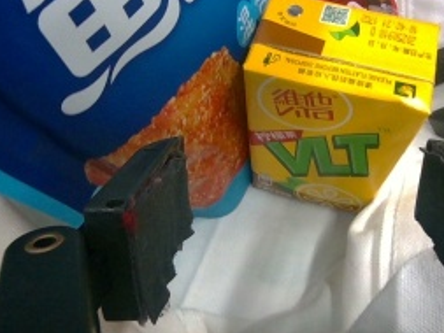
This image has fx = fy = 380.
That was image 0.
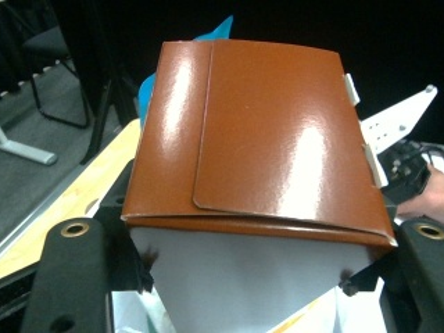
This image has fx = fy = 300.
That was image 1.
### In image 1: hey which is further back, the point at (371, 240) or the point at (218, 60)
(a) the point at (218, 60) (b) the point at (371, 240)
(a)

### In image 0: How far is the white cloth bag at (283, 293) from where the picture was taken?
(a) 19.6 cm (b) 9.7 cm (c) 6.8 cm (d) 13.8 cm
(a)

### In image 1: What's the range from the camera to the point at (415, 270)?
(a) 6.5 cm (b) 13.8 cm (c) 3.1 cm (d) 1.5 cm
(a)

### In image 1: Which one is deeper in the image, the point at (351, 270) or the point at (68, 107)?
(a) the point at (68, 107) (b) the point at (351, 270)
(a)

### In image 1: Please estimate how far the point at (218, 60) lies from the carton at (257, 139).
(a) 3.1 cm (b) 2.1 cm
(a)

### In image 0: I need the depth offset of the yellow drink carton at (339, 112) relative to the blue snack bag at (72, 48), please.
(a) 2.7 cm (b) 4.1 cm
(b)

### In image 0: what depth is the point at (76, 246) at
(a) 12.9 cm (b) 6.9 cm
(b)

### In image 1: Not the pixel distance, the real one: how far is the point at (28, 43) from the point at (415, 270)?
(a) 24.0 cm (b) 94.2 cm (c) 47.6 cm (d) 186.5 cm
(d)

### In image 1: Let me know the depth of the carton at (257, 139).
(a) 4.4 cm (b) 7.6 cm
(b)

